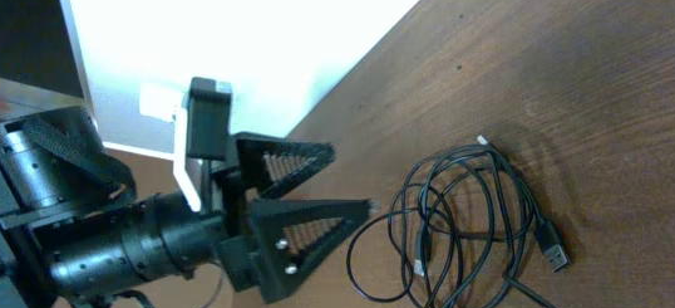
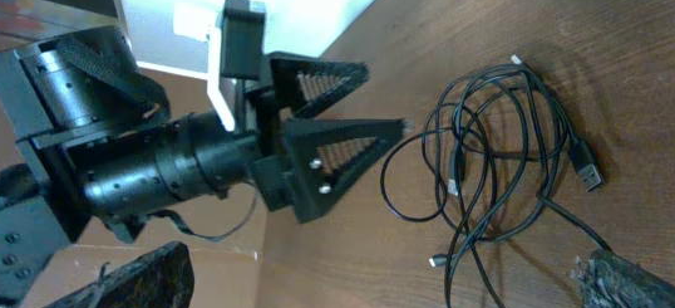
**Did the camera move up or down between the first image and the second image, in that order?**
down

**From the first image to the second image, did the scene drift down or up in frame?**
up

